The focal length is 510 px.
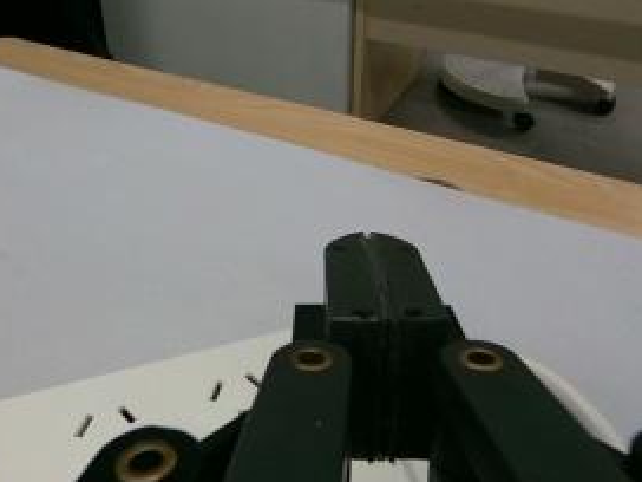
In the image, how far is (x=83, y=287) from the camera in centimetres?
25.2

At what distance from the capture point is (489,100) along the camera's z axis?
5.280ft

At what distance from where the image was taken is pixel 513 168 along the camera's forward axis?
372mm

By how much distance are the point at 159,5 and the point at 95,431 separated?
164.6cm

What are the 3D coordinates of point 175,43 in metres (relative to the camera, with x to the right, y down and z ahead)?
(-0.455, -0.618, 1.607)

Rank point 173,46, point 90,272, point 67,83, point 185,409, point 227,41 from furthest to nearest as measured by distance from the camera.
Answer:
point 173,46 → point 227,41 → point 67,83 → point 90,272 → point 185,409

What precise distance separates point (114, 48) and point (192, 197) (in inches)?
65.64

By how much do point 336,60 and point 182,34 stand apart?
516 millimetres

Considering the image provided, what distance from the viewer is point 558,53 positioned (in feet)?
3.906

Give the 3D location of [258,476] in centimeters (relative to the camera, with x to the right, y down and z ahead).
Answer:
(-0.6, 2.4, 5.3)

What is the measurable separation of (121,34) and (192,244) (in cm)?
167.0

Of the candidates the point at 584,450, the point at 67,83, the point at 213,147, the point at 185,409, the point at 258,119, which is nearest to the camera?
the point at 584,450

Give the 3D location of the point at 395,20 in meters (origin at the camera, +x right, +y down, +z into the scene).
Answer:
(0.191, -0.566, 1.313)

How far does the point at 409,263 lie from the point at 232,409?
10.2 centimetres

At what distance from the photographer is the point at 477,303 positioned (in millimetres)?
244

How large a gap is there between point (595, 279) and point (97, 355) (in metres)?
0.238

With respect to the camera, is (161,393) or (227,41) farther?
(227,41)

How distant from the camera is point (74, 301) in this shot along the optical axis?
0.802 feet

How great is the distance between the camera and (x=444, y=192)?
31.4cm

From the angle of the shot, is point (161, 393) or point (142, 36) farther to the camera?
point (142, 36)

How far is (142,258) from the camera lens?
0.880 feet

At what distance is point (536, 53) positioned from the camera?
121.1cm

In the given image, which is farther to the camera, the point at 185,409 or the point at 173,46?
the point at 173,46
